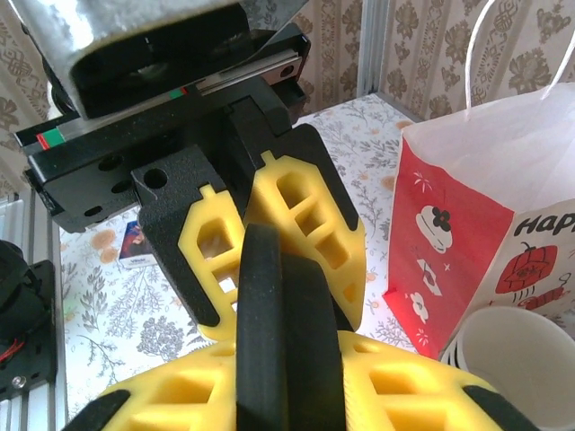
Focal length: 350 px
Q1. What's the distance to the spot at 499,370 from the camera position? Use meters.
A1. about 0.331 m

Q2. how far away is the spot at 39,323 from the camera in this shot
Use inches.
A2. about 18.1 in

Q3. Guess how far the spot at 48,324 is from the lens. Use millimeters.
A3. about 462 mm

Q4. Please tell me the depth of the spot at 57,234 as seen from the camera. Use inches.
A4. about 23.3 in

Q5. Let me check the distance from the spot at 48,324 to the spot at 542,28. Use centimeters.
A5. about 79.2 cm

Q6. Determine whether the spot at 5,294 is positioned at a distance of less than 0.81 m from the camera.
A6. yes

